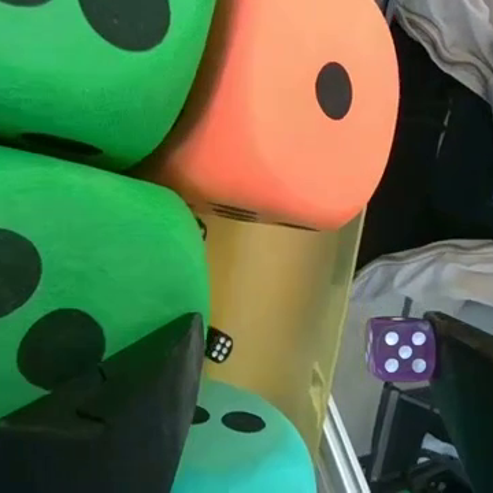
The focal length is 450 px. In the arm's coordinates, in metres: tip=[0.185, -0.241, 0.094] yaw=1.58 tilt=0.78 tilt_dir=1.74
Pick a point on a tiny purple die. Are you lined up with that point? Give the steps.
Tiny purple die: at (401, 348)
Spot straight below the gripper: (317, 328)
Gap right in the image ≈ 0.003 m
Gap up in the image ≈ 0.001 m
Image right, in the arm's axes = (cos(yaw), sin(yaw)) = (cos(1.58), sin(1.58)) = (-0.009, 1.000)
Image up, in the arm's axes = (-sin(yaw), cos(yaw)) = (-1.000, -0.009)
Move = gap right × image right + gap up × image up = 0.003 × (-0.009, 1.000) + 0.001 × (-1.000, -0.009) = (-0.001, 0.003) m
Goal = tip + move = (0.185, -0.241) + (-0.001, 0.003) = (0.184, -0.238) m
Distance to move = √((-0.001)² + 0.003²) = 0.003 m
Lined up (within 0.02 m)? 0.003 < 0.02, so yes
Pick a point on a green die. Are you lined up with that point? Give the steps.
Green die: at (21, 258)
Spot straight below the gripper: (317, 328)
Gap right in the image ≈ -0.057 m
Gap up in the image ≈ 0.024 m
Image right, in the arm's axes = (cos(yaw), sin(yaw)) = (cos(1.58), sin(1.58)) = (-0.009, 1.000)
Image up, in the arm's axes = (-sin(yaw), cos(yaw)) = (-1.000, -0.009)
Move = gap right × image right + gap up × image up = -0.057 × (-0.009, 1.000) + 0.024 × (-1.000, -0.009) = (-0.023, -0.057) m
Goal = tip + move = (0.185, -0.241) + (-0.023, -0.057) = (0.162, -0.298) m
Distance to move = √((-0.023)² + (-0.057)²) = 0.061 m
Lined up (within 0.02 m)? 0.061 ≥ 0.02, so no
